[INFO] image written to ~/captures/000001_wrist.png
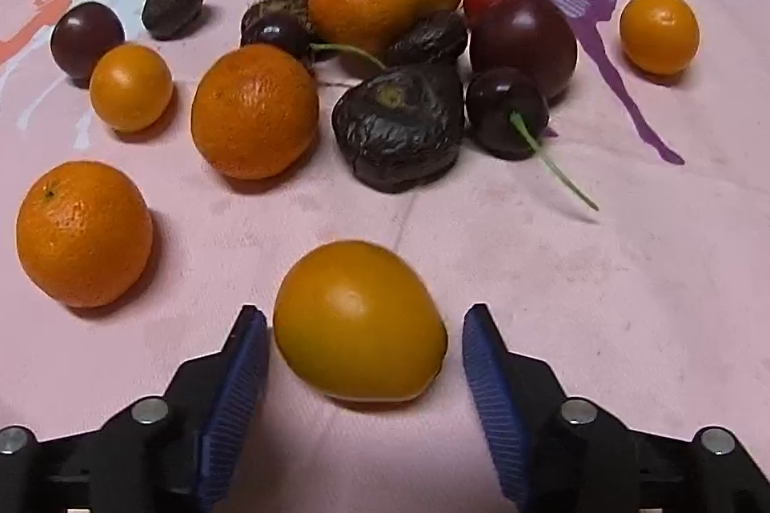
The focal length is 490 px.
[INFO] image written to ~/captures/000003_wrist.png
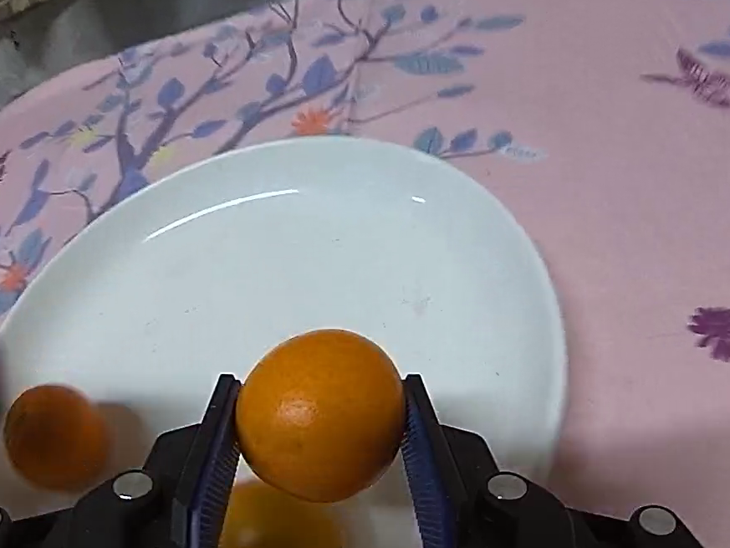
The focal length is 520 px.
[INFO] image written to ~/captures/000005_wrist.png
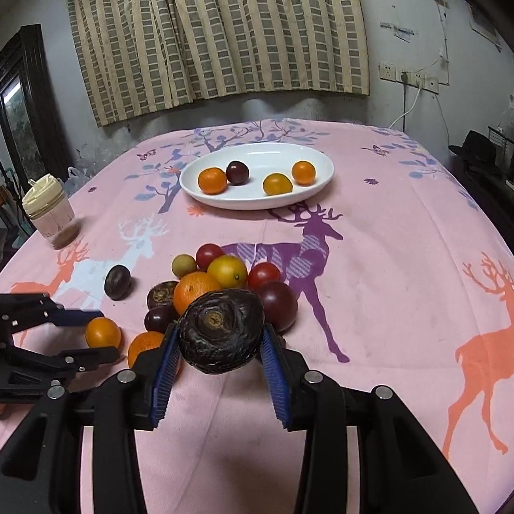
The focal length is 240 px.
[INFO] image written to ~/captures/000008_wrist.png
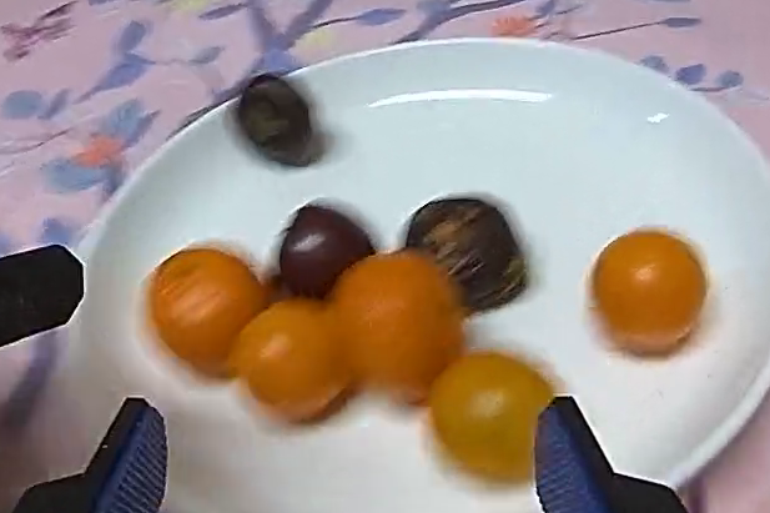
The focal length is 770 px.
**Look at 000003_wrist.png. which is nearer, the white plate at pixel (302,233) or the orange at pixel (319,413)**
The orange

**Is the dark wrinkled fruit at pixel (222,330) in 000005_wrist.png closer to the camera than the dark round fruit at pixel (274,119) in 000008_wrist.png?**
Yep

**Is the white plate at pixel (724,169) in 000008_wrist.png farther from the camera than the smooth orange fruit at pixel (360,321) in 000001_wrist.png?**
Yep

